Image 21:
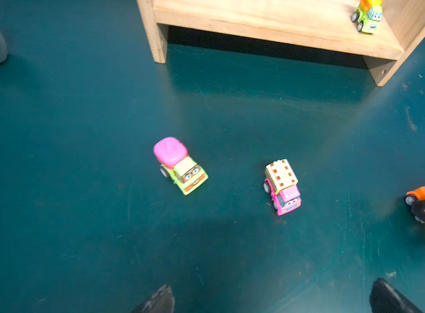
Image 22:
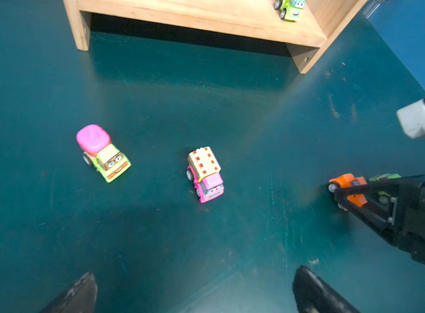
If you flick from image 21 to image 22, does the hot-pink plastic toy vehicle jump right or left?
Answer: left
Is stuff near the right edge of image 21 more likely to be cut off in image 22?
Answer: no
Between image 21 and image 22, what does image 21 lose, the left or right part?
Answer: right
